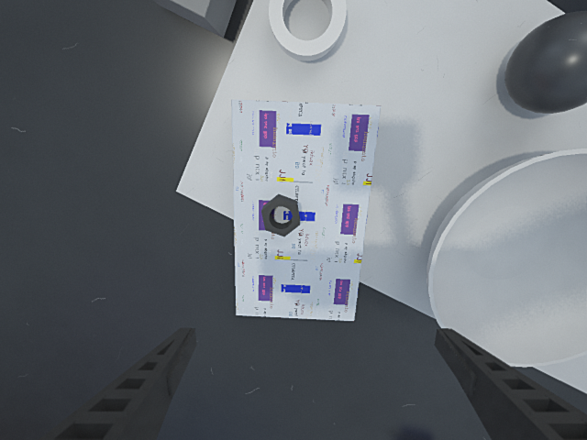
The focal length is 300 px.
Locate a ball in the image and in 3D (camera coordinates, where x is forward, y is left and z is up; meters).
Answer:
(550,66), at (0.170, -0.147, 0.088)

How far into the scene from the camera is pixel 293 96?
22.3cm

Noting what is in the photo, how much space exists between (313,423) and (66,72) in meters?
0.40

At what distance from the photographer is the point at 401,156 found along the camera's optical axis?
0.23m

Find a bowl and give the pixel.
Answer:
(517, 262)

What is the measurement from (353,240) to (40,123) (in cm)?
26.2

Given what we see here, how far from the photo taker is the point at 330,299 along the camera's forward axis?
0.25 metres

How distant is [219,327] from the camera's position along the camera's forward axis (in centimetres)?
29.1

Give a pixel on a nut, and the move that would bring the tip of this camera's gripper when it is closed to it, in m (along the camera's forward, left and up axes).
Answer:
[275, 225], offset (0.098, 0.022, 0.044)

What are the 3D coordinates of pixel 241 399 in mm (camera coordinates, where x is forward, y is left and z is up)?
(320, 56, -193)

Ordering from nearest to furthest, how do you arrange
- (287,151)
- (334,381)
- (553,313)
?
(287,151) < (553,313) < (334,381)

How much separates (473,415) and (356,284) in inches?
8.88

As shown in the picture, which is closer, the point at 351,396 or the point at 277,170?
the point at 277,170

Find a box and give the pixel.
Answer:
[326,194]

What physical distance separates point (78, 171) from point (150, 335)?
16.7 centimetres

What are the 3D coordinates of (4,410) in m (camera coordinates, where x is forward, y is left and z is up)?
(0.333, 0.324, -0.213)

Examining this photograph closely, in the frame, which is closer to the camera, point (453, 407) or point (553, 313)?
point (553, 313)

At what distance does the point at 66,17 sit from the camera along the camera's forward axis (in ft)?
0.69

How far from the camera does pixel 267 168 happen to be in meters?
0.21

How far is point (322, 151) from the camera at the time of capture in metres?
0.21

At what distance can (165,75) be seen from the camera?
22.1 centimetres
